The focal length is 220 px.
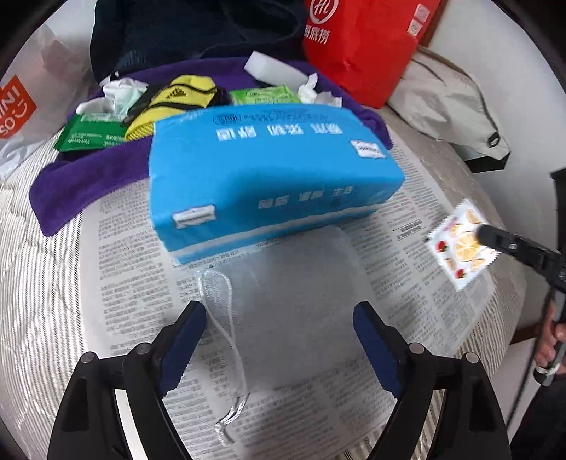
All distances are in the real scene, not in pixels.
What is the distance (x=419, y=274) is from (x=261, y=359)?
14.0cm

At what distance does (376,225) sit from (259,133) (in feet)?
0.397

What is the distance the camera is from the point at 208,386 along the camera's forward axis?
98 millimetres

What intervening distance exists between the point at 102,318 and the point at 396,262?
22.0 cm

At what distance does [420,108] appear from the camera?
0.267 m

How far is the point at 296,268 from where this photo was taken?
141mm

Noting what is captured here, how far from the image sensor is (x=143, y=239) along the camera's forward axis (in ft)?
0.428

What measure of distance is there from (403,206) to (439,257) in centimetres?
6.3

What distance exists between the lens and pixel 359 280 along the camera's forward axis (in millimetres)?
144

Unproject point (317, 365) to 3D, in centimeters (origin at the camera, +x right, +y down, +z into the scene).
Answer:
(2.3, 7.1, 11.4)

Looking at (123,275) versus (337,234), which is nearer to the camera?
(123,275)

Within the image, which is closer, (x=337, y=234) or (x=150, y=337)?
(x=150, y=337)

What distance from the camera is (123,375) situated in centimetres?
5.0

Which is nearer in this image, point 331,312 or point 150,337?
point 150,337

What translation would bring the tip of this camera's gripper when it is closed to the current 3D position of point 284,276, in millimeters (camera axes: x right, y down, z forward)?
(4, -16, 7)

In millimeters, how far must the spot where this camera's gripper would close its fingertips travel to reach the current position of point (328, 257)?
47

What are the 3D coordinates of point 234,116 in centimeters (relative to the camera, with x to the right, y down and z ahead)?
(-2.7, -7.7, 11.1)

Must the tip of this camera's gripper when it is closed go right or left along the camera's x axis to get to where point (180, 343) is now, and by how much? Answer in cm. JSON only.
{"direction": "left", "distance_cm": 4.2}

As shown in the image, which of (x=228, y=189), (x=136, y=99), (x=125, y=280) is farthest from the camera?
(x=136, y=99)

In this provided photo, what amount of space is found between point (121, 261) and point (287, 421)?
0.147 metres

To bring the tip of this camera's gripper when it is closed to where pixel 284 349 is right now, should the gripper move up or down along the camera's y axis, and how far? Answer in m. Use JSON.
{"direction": "down", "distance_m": 0.025}

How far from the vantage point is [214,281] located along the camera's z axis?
5.04 inches

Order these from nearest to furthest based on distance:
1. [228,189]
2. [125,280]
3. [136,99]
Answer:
1. [228,189]
2. [125,280]
3. [136,99]

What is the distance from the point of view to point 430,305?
142 mm

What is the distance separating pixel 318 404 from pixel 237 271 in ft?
0.320

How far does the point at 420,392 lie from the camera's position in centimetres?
4.6

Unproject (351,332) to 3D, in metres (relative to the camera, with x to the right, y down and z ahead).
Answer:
(0.046, 0.056, 0.126)
